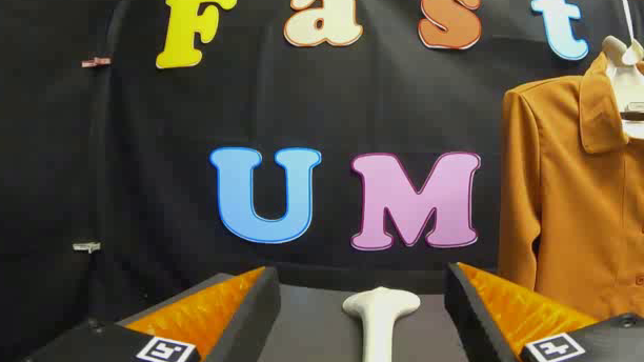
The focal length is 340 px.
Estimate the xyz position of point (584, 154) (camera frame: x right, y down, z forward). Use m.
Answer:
(0.347, -0.025, 0.363)

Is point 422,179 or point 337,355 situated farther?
point 422,179

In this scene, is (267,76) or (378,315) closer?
(378,315)

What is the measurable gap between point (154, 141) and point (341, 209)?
0.653 m

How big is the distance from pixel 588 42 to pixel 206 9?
132.9cm

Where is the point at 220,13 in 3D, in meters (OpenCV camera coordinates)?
(-0.357, -0.613, 0.977)

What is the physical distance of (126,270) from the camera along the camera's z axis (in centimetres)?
110.4

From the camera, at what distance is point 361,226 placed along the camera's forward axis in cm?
97.5

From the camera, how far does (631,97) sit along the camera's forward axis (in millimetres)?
343

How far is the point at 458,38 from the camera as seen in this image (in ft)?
2.921

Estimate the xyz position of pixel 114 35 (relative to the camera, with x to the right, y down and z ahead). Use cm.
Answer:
(-81.3, -57.2, 101.7)

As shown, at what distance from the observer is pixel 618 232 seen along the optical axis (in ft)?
1.133

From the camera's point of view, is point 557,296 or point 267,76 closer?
point 557,296

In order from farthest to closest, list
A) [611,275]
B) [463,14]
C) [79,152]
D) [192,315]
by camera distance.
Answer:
[79,152], [463,14], [611,275], [192,315]

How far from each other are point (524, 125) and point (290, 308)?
491mm

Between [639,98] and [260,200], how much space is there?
965 millimetres

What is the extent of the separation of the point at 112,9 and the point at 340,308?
1359mm

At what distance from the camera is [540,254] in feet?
1.249

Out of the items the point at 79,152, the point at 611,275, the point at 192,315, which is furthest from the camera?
the point at 79,152

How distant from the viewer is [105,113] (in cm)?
102.8

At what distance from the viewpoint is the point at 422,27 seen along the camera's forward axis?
35.64 inches

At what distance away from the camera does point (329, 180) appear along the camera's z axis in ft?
3.220

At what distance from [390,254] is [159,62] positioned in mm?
1015
